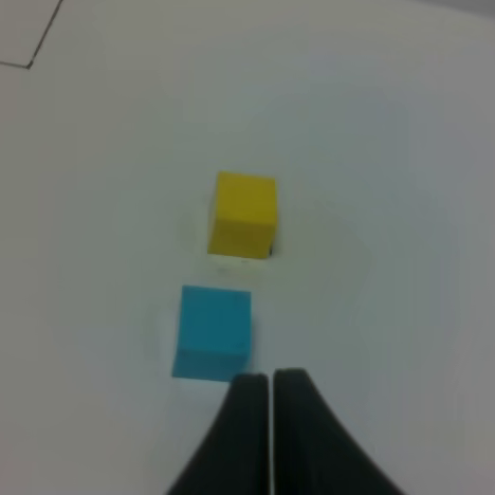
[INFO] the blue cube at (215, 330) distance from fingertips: 238 millimeters.
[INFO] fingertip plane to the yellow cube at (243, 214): 283 millimeters.
